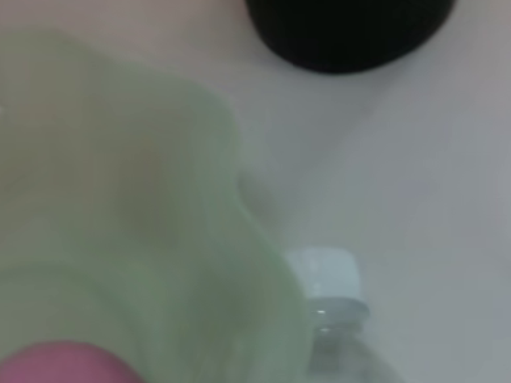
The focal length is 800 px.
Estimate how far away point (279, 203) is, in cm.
28.1
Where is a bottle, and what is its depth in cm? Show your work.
Position in the image: (322, 28)
Edge pixels: (256, 29), (438, 29)
Size in the image = 438 - 256 = 182 px
Actual size ≈ 6.4 cm
Depth = focal length * actual size / size in the image = 800 * 6.4 / 182 = 28.1 cm
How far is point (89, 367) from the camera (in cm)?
22.7
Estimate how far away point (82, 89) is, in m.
0.26
